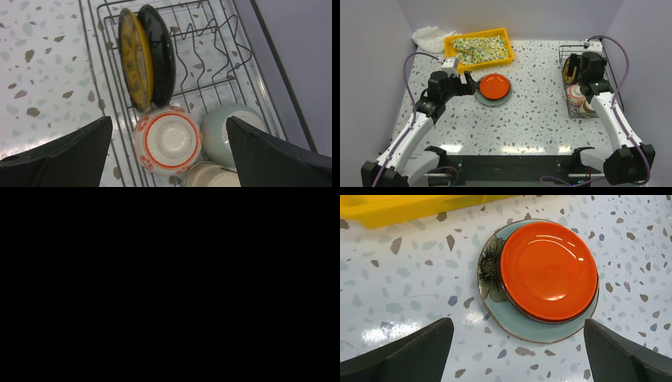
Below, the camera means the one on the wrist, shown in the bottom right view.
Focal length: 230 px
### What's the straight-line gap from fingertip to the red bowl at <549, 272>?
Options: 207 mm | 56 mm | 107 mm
207 mm

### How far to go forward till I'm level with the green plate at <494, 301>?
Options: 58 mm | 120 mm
120 mm

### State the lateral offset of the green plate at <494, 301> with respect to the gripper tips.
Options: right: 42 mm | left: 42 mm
left: 42 mm

